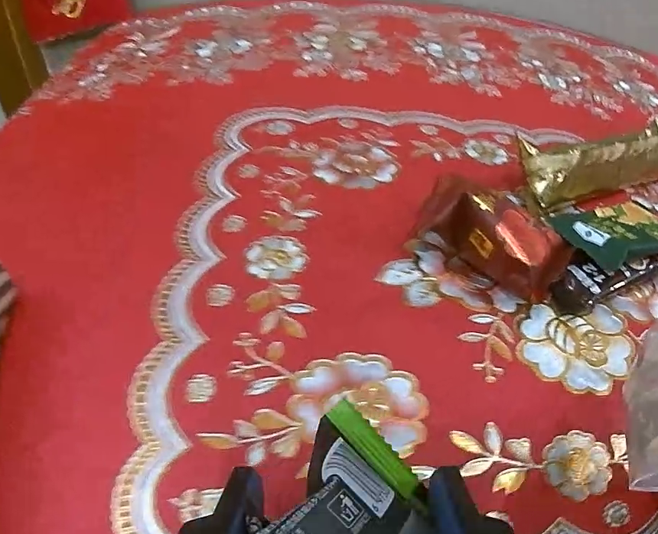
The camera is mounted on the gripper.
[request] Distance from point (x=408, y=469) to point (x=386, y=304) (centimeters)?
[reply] The straight-line distance between point (x=386, y=304) and point (x=408, y=469) is 9.5 centimeters.
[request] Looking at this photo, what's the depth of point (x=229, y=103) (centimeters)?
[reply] The depth of point (x=229, y=103) is 31.7 centimeters.
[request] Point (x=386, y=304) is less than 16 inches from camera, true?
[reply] yes
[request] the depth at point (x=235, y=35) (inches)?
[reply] Looking through the camera, point (x=235, y=35) is about 16.5 inches away.
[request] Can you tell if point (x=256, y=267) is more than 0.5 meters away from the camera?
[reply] no
